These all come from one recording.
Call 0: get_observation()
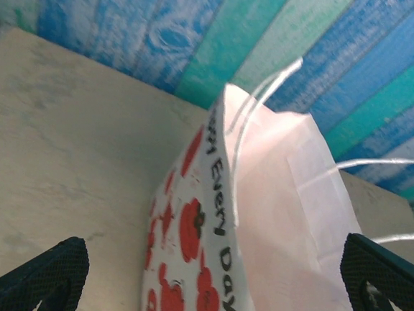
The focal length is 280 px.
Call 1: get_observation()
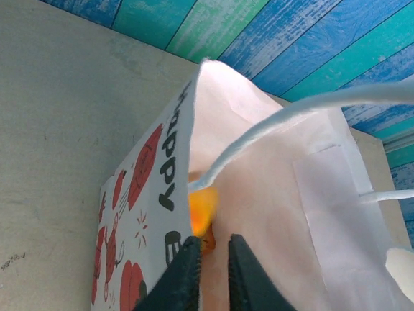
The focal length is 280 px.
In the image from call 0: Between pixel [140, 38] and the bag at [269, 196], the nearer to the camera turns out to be the bag at [269, 196].
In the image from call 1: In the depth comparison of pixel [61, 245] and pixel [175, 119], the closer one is pixel [175, 119].
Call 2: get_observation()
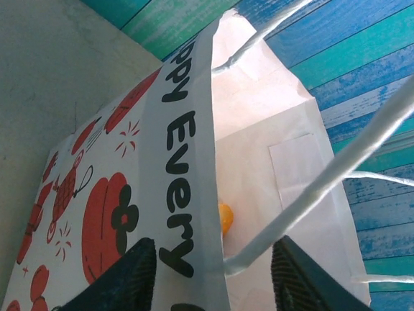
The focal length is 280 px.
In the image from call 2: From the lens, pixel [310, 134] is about 227 mm away.
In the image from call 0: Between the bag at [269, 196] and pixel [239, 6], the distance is 334 mm.
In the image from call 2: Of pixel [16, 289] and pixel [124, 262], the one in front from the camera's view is pixel [124, 262].
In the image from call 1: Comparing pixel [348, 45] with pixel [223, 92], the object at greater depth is pixel [348, 45].
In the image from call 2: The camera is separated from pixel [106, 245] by 135 mm.
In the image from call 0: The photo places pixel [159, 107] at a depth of 577 mm.
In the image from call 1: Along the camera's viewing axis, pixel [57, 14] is 393 mm out.
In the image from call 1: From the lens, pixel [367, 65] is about 553 mm away.
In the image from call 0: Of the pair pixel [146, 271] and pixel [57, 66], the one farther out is pixel [57, 66].
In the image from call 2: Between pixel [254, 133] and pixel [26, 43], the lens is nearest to pixel [254, 133].
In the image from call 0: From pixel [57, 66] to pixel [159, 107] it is 198 mm.
